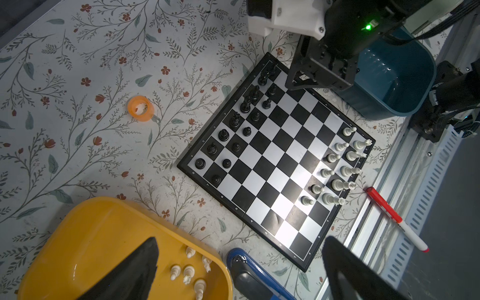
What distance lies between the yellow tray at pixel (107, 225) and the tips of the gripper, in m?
About 0.291 m.
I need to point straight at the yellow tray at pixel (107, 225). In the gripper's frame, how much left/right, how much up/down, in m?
Left 0.216 m; down 0.140 m.
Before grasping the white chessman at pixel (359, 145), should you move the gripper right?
Yes.
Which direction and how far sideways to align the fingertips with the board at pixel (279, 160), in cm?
Right 7.6 cm.
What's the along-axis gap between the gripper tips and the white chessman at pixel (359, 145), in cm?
About 23.7 cm.
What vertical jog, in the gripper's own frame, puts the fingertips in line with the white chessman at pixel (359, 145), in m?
Down 0.054 m.
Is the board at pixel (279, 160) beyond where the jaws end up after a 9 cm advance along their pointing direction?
Yes.
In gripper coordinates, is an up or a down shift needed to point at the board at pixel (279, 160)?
Down.
